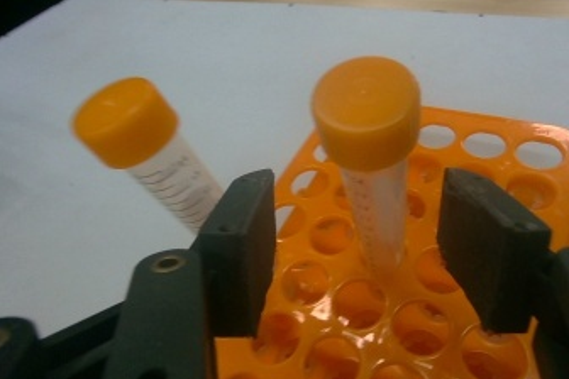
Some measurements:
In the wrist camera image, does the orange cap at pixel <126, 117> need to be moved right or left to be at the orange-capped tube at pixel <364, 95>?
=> right
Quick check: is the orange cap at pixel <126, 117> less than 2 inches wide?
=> yes
